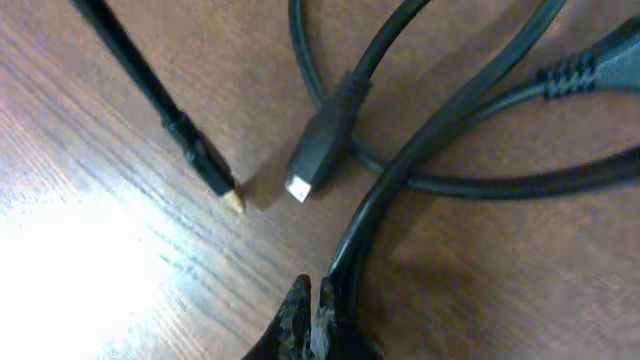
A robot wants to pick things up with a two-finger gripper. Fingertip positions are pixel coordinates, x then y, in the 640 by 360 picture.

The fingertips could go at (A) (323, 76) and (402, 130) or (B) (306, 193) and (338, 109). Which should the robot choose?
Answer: A

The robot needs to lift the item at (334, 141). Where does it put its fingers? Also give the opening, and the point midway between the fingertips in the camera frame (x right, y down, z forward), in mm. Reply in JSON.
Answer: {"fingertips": [[294, 126], [358, 171]], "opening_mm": 29, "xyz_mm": [3, -11, 113]}

